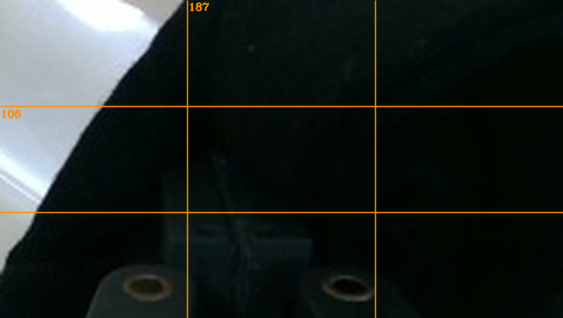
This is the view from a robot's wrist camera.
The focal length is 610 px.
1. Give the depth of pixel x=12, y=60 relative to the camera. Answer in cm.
13.0 centimetres
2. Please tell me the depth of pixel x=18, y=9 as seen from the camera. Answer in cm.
13.0 centimetres
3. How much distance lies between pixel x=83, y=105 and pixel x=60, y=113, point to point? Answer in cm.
0.6 centimetres
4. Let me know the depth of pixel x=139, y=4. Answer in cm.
13.3 centimetres
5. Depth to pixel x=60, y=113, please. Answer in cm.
13.2 centimetres
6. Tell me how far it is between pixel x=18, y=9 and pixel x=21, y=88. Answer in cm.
1.8 centimetres
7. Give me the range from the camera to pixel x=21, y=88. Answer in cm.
13.1 centimetres
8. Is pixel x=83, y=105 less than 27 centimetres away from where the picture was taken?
yep
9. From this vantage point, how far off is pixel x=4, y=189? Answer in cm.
12.9 centimetres
